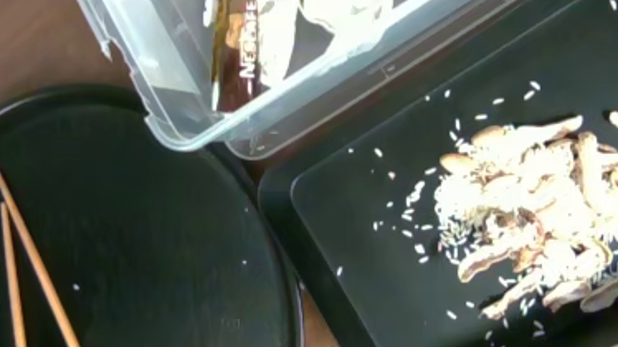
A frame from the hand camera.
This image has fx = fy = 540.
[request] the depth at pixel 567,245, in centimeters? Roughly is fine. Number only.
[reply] 33
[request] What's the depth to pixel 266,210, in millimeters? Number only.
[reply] 366
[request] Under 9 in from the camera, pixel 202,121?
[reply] no
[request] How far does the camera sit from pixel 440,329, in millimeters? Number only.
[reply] 350
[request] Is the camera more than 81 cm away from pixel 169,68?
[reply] no
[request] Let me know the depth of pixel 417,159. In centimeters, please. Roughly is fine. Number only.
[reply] 35
